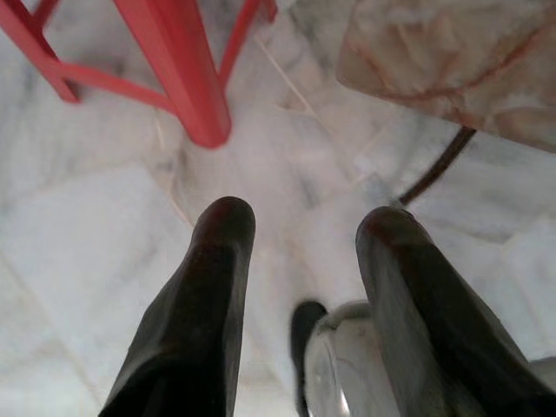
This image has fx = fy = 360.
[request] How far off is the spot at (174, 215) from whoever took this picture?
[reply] roughly 25.5 inches
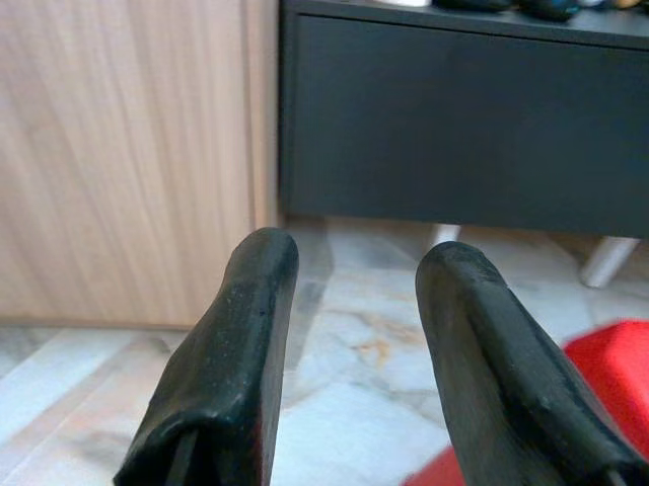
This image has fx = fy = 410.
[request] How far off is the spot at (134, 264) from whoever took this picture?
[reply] roughly 24.5 inches
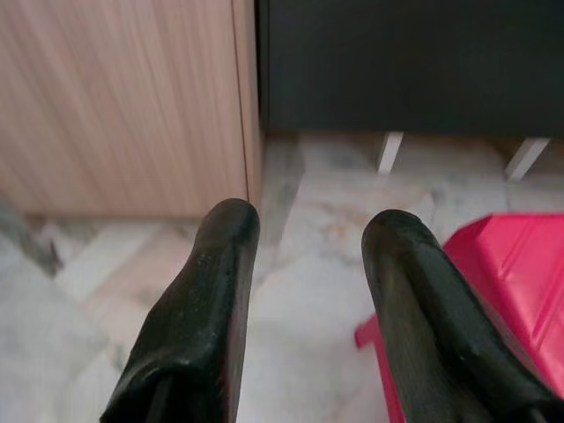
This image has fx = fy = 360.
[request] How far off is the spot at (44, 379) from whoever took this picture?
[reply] roughly 28.0 inches
